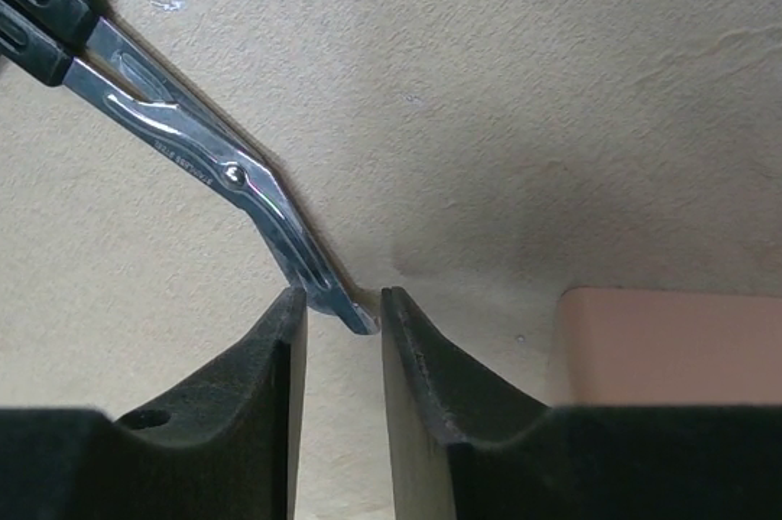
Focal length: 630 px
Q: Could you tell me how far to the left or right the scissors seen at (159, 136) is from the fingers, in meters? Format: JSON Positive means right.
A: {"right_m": -0.042}
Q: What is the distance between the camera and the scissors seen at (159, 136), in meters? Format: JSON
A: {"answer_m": 0.145}
